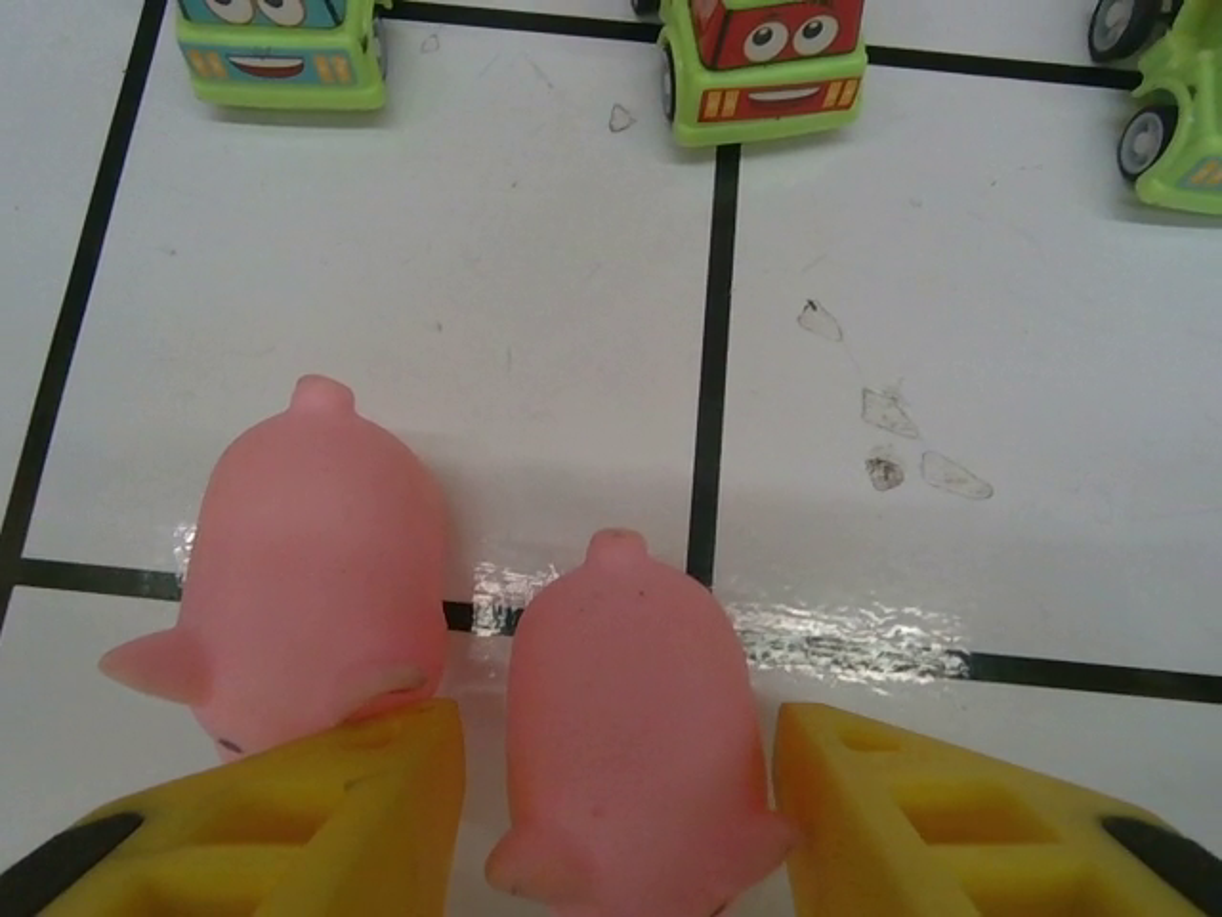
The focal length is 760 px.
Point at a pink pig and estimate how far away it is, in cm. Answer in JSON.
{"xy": [642, 816], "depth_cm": 7.9}
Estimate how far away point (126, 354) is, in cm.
11.5
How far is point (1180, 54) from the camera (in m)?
0.11
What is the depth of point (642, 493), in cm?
11.2
